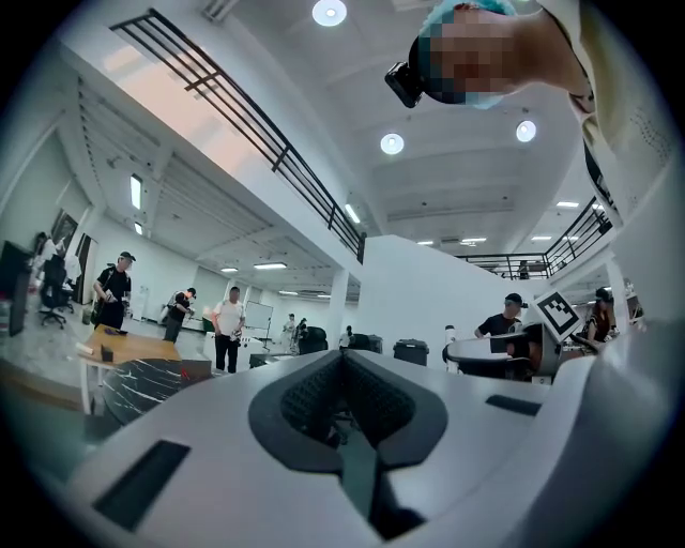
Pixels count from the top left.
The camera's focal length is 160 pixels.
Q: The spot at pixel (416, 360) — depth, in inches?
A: Roughly 93.2 in
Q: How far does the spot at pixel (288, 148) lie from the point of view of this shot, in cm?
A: Roughly 224.3 cm
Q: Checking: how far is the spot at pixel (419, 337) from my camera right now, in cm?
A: Roughly 328.9 cm
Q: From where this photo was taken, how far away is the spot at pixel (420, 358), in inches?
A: Roughly 93.0 in
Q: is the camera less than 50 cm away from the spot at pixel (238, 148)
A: No
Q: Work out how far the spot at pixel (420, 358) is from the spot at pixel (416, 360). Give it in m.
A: Roughly 0.065 m
